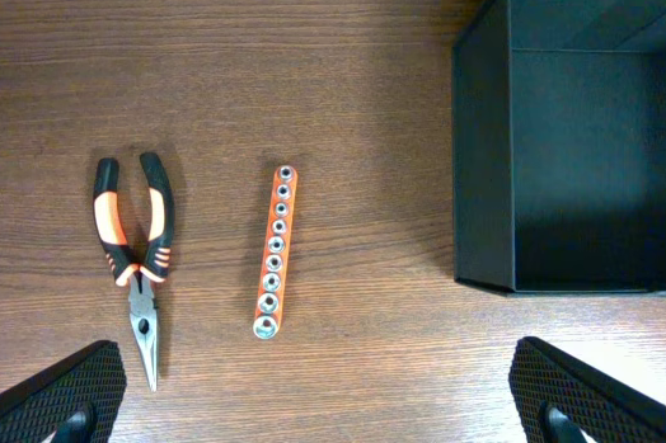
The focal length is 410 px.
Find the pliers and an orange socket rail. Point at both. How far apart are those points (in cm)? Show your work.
Pliers: at (136, 273), depth ≈ 28.5 cm
Orange socket rail: at (284, 193), depth ≈ 29.4 cm
Difference in the image plane ≈ 11.6 cm
Depth difference = 29.4 − 28.5 = 0.9 cm
Straight-line distance = √(difference in the image plane² + depth difference²) = √(11.6² + 0.9²) = 11.6 cm
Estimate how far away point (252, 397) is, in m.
0.29
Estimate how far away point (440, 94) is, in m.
0.31
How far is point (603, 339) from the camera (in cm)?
30.3
